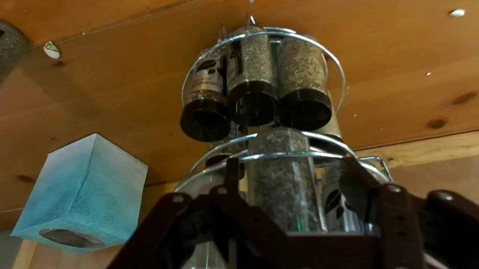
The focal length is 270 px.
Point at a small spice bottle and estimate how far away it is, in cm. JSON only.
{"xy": [253, 103], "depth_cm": 22.0}
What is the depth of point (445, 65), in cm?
32.4
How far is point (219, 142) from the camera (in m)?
0.26
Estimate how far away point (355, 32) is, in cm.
28.7
